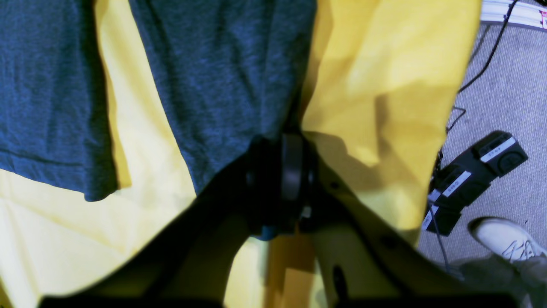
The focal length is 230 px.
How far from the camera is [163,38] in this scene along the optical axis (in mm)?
120

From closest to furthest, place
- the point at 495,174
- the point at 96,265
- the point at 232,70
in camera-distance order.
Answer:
the point at 232,70
the point at 96,265
the point at 495,174

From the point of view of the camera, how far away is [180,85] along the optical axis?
0.414 ft

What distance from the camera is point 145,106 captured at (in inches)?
5.37

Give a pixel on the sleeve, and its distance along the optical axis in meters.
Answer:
[222, 86], 0.120 meters

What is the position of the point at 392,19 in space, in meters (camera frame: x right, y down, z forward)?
(0.043, -0.052, 0.088)

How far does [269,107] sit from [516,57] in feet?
2.869

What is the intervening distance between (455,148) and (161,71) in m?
0.874

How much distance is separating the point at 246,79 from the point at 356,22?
54 mm

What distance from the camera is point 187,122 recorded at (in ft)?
0.432

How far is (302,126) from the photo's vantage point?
0.107 meters

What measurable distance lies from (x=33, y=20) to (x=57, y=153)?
91mm

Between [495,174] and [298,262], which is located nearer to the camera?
[298,262]

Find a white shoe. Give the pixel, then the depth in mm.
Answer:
(504, 239), 703 mm

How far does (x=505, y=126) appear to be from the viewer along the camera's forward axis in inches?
26.66

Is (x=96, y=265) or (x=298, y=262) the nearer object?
(x=298, y=262)

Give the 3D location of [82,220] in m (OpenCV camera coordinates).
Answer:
(-0.166, 0.054, 0.196)

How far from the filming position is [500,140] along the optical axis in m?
0.671

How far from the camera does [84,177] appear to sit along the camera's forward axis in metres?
0.162

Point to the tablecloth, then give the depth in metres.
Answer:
(375, 86), 0.096 metres
